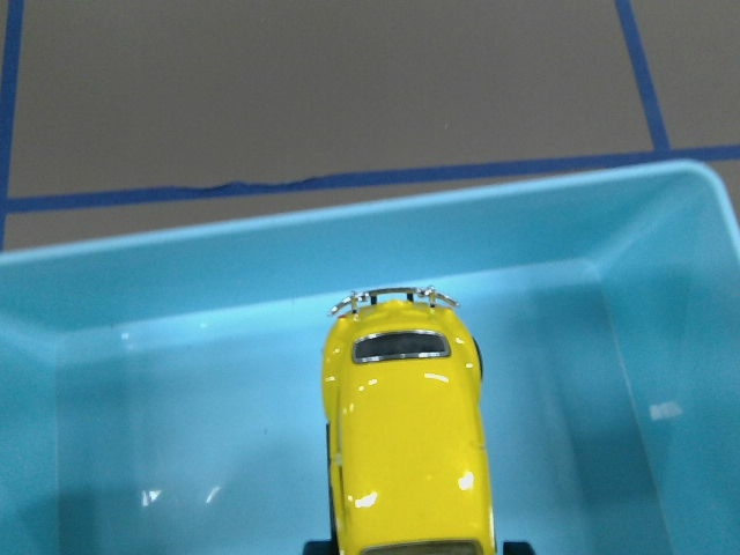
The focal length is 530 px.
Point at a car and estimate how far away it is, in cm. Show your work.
Pixel: (409, 485)
Edges: (327, 428), (481, 418)
Span in the image = √((481 − 327)² + (428 − 418)²) = 154 px
Physical span ≈ 3.9 cm
Distance = focal length × physical span ÷ span in the image = 530 × 3.9 ÷ 154 = 13.4 cm
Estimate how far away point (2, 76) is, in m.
0.336
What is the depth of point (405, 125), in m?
0.326
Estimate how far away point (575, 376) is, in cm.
28.7
